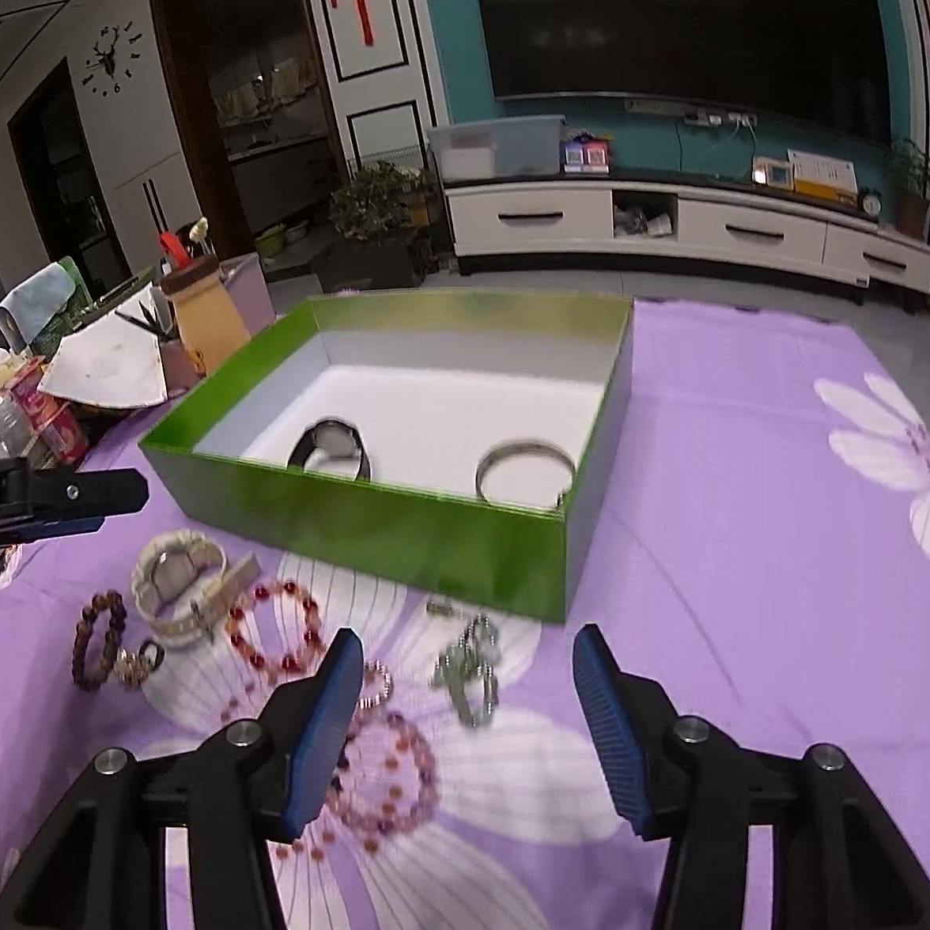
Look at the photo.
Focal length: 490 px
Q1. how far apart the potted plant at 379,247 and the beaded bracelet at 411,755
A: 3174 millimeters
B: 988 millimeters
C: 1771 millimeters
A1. C

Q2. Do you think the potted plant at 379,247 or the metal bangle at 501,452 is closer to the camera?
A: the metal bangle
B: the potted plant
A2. A

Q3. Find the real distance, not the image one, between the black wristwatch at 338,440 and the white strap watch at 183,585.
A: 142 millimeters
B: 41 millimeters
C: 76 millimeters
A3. A

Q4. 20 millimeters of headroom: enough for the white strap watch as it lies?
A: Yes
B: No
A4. B

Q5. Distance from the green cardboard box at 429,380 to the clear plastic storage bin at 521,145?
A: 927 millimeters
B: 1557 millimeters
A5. B

